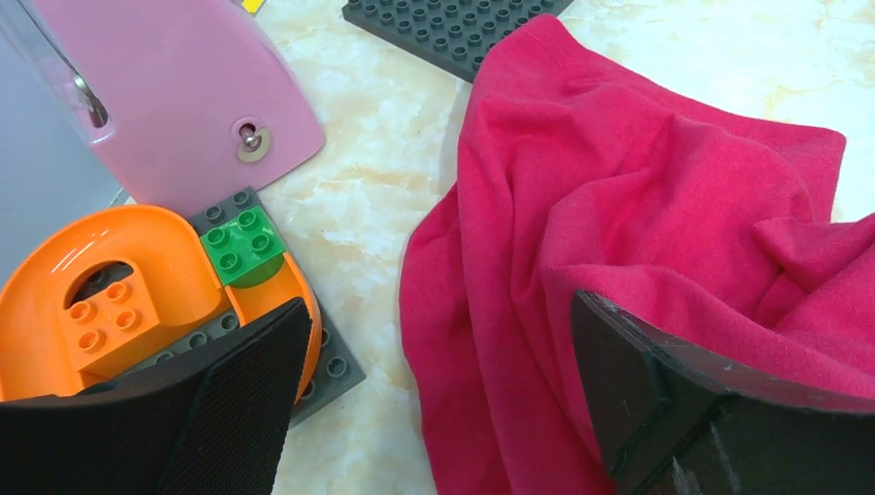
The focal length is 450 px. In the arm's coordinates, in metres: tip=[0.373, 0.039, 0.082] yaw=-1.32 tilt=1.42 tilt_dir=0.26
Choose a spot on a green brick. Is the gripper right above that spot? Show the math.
Green brick: pixel (245, 248)
Spot straight below the gripper: (450, 358)
Offset right in the image: about -0.095 m
Offset up in the image: about 0.047 m
Image right, in the arm's axes = (cos(yaw), sin(yaw)) = (cos(-1.32), sin(-1.32)) = (0.248, -0.969)
Image up, in the arm's axes = (-sin(yaw), cos(yaw)) = (0.969, 0.248)
Move = offset right * image right + offset up * image up = -0.095 * (0.248, -0.969) + 0.047 * (0.969, 0.248) = (0.022, 0.104) m
Goal = tip + move = (0.373, 0.039) + (0.022, 0.104) = (0.395, 0.143) m
Distance to move = sqrt(0.022^2 + 0.104^2) = 0.106 m
Lined up (within 0.02 m)? 0.106 >= 0.02, so no
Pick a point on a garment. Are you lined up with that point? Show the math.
Garment: pixel (645, 198)
Spot straight below the gripper: (450, 358)
Offset right in the image: about 0.096 m
Offset up in the image: about 0.072 m
Image right, in the arm's axes = (cos(yaw), sin(yaw)) = (cos(-1.32), sin(-1.32)) = (0.248, -0.969)
Image up, in the arm's axes = (-sin(yaw), cos(yaw)) = (0.969, 0.248)
Move = offset right * image right + offset up * image up = 0.096 * (0.248, -0.969) + 0.072 * (0.969, 0.248) = (0.094, -0.075) m
Goal = tip + move = (0.373, 0.039) + (0.094, -0.075) = (0.467, -0.036) m
Distance to move = sqrt(0.094^2 + (-0.075)^2) = 0.120 m
Lined up (within 0.02 m)? 0.120 >= 0.02, so no
